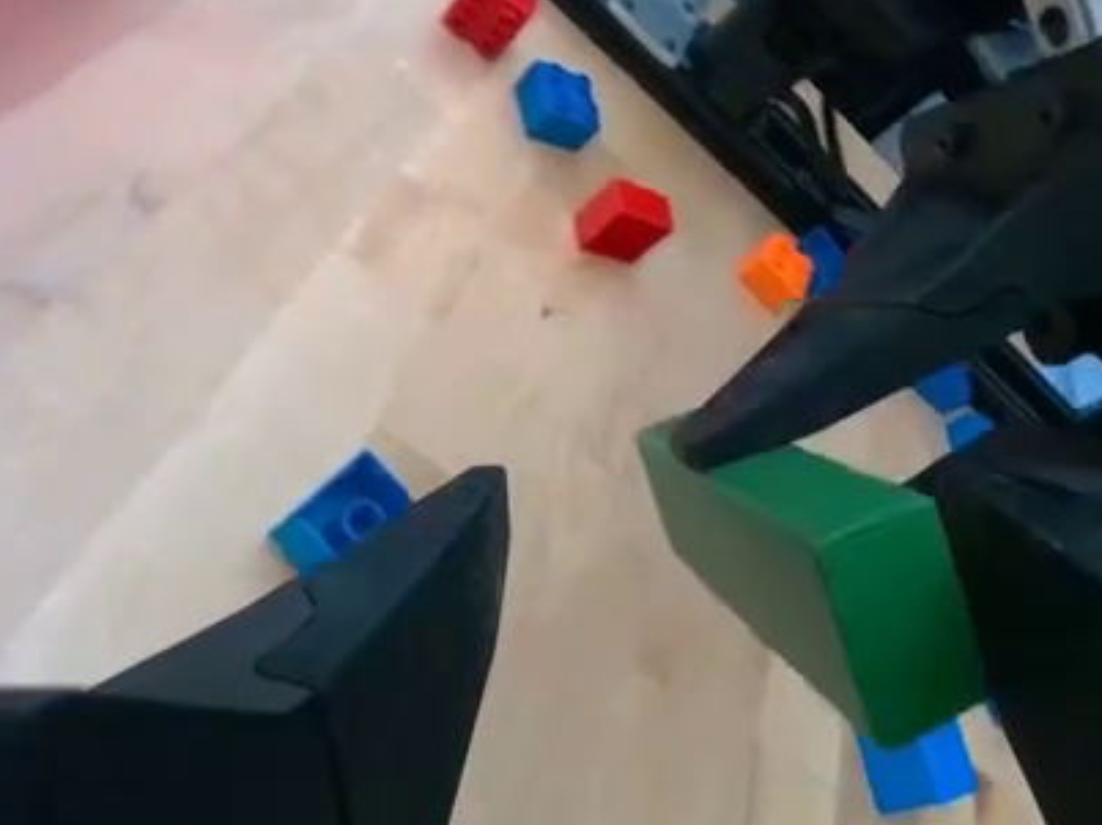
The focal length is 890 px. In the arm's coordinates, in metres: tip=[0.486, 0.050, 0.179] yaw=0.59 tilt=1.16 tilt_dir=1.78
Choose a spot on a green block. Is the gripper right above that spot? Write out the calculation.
Green block: at (812, 544)
Spot straight below the gripper: (717, 517)
Gap right in the picture: about -0.002 m
Gap up in the picture: about -0.011 m
Picture right, in the arm's axes = (cos(yaw), sin(yaw)) = (cos(0.59), sin(0.59)) = (0.831, 0.556)
Picture up, in the arm's axes = (-sin(yaw), cos(yaw)) = (-0.556, 0.831)
Move = gap right * picture right + gap up * picture up = -0.002 * (0.831, 0.556) + (-0.011) * (-0.556, 0.831) = (0.004, -0.010) m
New position = tip + move = (0.486, 0.050) + (0.004, -0.010) = (0.490, 0.040) m
Distance to move = sqrt(0.004^2 + (-0.010)^2) = 0.011 m
Lined up (within 0.02 m)? 0.011 < 0.02, so yes
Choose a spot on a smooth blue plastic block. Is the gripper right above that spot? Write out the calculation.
Smooth blue plastic block: at (557, 108)
Spot straight below the gripper: (717, 517)
Gap right in the picture: about 0.063 m (as if seen from straight overhead; perspective puts the point's pixel left of the landing spot)
Gap up in the picture: about 0.291 m
Picture right, in the arm's axes = (cos(yaw), sin(yaw)) = (cos(0.59), sin(0.59)) = (0.831, 0.556)
Picture up, in the arm's axes = (-sin(yaw), cos(yaw)) = (-0.556, 0.831)
Move = gap right * picture right + gap up * picture up = 0.063 * (0.831, 0.556) + 0.291 * (-0.556, 0.831) = (-0.109, 0.277) m
New position = tip + move = (0.486, 0.050) + (-0.109, 0.277) = (0.377, 0.327) m
Distance to move = sqrt((-0.109)^2 + 0.277^2) = 0.298 m
Lined up (within 0.02 m)? 0.298 >= 0.02, so no
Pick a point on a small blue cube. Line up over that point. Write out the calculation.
Small blue cube: at (922, 774)
Spot straight below the gripper: (717, 517)
Gap right in the picture: about 0.268 m
Gap up in the picture: about 0.039 m (as if seen from straight overhead; perspective puts the point's pixel below the landing spot)
Picture right, in the arm's axes = (cos(yaw), sin(yaw)) = (cos(0.59), sin(0.59)) = (0.831, 0.556)
Picture up, in the arm's axes = (-sin(yaw), cos(yaw)) = (-0.556, 0.831)
Move = gap right * picture right + gap up * picture up = 0.268 * (0.831, 0.556) + 0.039 * (-0.556, 0.831) = (0.201, 0.181) m
New position = tip + move = (0.486, 0.050) + (0.201, 0.181) = (0.687, 0.231) m
Distance to move = sqrt(0.201^2 + 0.181^2) = 0.270 m
Lined up already (within 0.02 m)? 0.270 >= 0.02, so no
